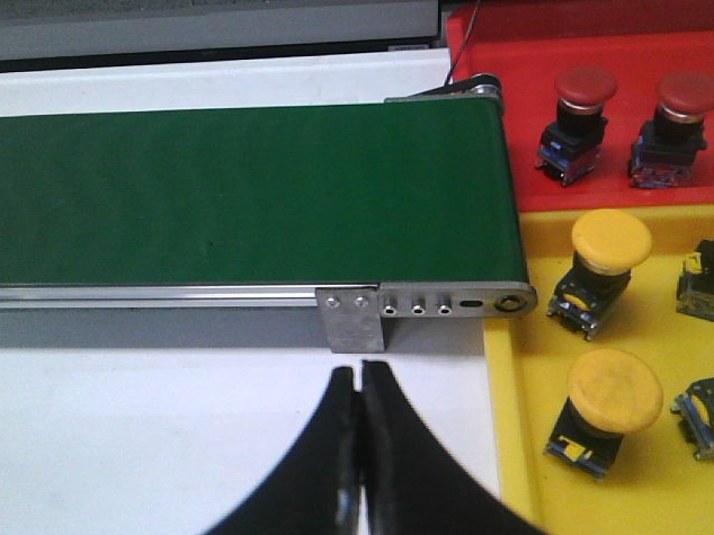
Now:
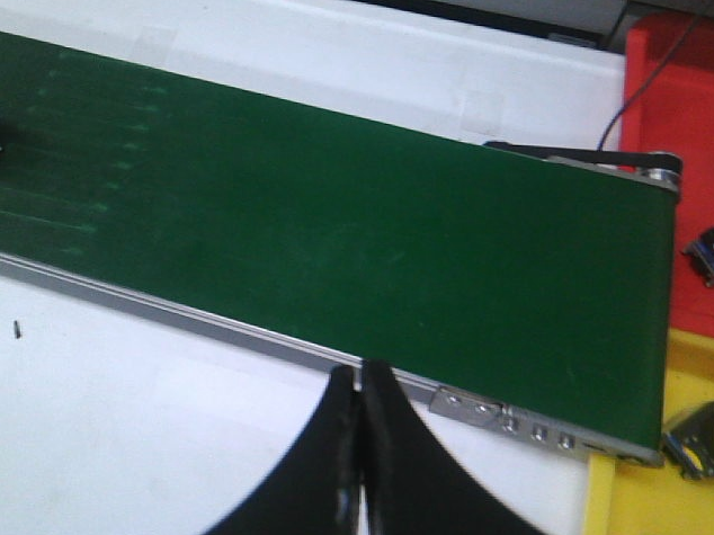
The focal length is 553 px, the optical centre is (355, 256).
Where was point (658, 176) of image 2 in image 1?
[480, 90]
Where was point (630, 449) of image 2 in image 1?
[501, 286]
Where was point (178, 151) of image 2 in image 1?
[45, 166]
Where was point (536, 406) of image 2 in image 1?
[407, 277]
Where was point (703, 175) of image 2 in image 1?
[540, 111]
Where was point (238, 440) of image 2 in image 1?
[142, 430]
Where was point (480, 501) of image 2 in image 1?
on the gripper
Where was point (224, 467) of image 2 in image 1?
[130, 459]
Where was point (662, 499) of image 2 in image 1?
[578, 369]
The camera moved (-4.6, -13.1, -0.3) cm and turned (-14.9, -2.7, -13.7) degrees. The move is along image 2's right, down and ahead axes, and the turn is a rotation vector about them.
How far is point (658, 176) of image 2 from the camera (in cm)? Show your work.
In image 1: (480, 90)
Lens distortion: small
Corrected for the turn = (480, 90) rotated by (14.9, 2.7, 13.7) degrees = (583, -42)
Parallax in y = -42 - 176 = -218 px
Pixels from centre = -42 - 256 = -298 px
Depth = (focal length * move down - pixels from centre * move ahead) / parallax = (553 * (-13.1) - (-298) * (-0.3)) / (-218) = (-7244.3 - 89.4) / (-218) = -7333.7 / (-218) = 33.6 cm
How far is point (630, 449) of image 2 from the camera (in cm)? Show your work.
In image 1: (501, 286)
Lens distortion: small
Corrected for the turn = (501, 286) rotated by (14.9, 2.7, 13.7) degrees = (537, 180)
Parallax in y = 180 - 449 = -269 px
Pixels from centre = 180 - 256 = -76 px
Depth = (focal length * move down - pixels from centre * move ahead) / parallax = (553 * (-13.1) - (-76) * (-0.3)) / (-269) = (-7244.3 - 22.8) / (-269) = -7267.1 / (-269) = 27.0 cm
